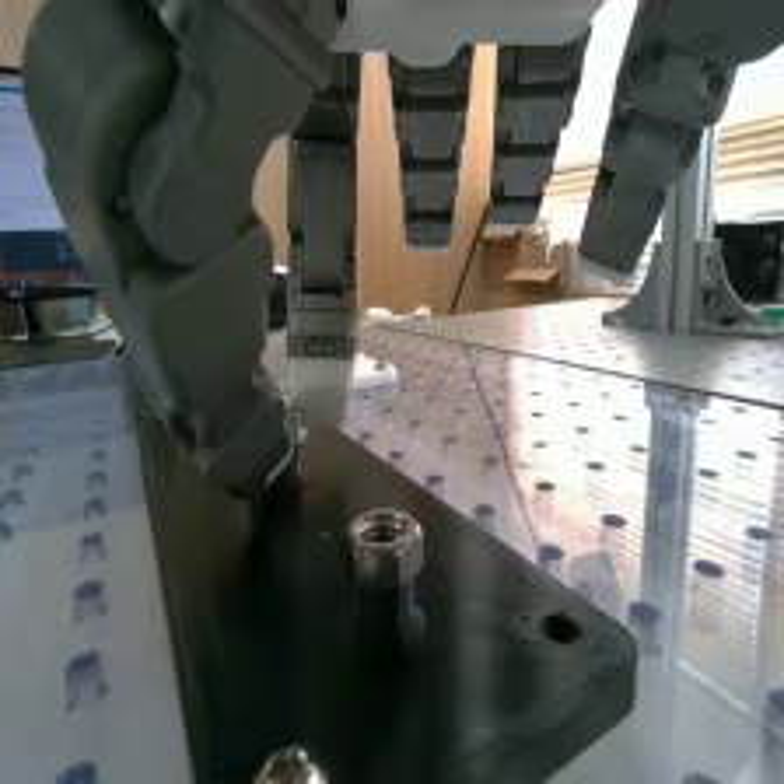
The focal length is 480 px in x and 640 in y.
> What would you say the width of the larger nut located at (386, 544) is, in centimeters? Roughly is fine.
1 cm
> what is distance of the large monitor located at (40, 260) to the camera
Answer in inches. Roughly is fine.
35 in
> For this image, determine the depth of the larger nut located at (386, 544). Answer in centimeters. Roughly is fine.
8 cm
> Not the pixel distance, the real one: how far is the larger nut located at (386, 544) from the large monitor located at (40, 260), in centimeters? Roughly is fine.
107 cm
